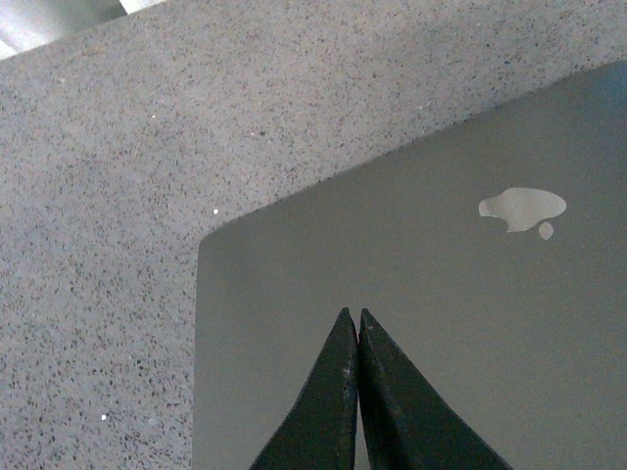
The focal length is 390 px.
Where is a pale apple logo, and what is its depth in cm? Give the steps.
Pixel: (521, 209)
Opposite edges: (480, 202), (557, 217)
Apparent span = √((557 − 480)² + (217 − 202)²) = 78 px
Physical span ≈ 4.4 cm
Distance from the camera = focal length × physical span ÷ apparent span = 390 × 4.4 ÷ 78 = 22.0 cm
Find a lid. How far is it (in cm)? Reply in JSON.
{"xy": [431, 323], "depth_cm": 21.4}
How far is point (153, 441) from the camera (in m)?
0.220
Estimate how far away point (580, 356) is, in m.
0.197
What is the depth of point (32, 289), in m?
0.255
